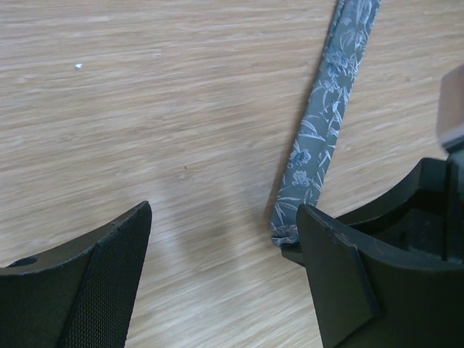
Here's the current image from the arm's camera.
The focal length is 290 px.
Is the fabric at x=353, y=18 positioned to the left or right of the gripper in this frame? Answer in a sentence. The fabric at x=353, y=18 lies to the gripper's right.
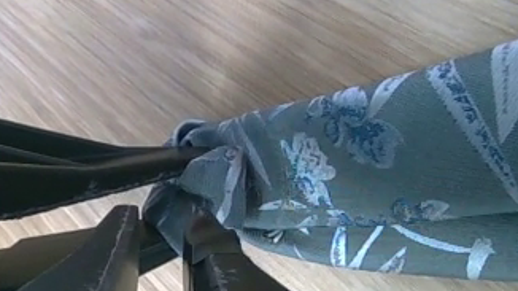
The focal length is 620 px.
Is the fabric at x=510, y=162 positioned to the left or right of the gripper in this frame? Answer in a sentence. The fabric at x=510, y=162 lies to the gripper's right.
